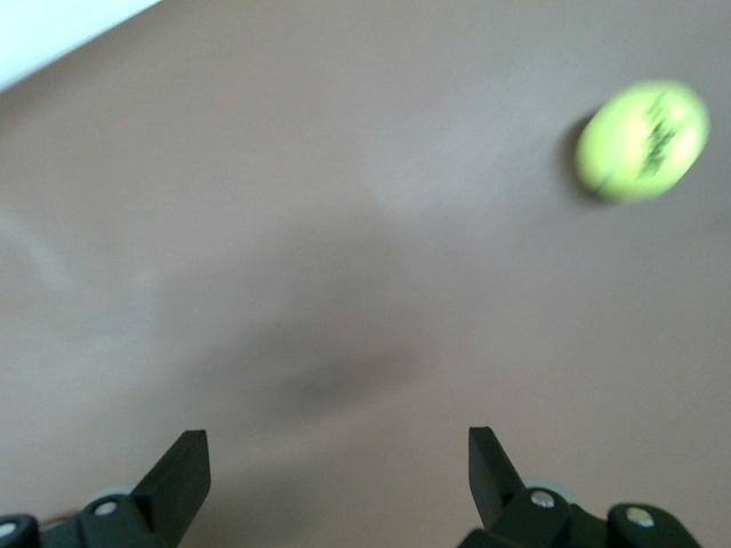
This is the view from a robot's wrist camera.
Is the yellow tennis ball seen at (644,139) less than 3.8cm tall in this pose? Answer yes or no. No
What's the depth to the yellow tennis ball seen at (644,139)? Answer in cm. 26.4
